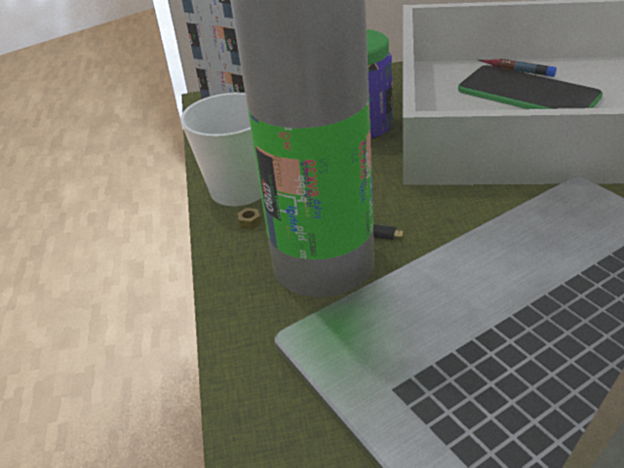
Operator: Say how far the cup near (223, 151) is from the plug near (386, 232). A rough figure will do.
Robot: About 164 mm.
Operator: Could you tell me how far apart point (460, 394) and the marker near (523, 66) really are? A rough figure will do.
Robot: About 516 mm, straight-line.
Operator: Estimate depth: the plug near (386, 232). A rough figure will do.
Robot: That's 588 mm.
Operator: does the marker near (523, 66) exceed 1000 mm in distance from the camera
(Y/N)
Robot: N
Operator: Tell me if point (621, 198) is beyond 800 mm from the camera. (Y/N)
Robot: N
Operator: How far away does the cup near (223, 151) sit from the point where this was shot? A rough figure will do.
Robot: Somewhere near 605 mm.
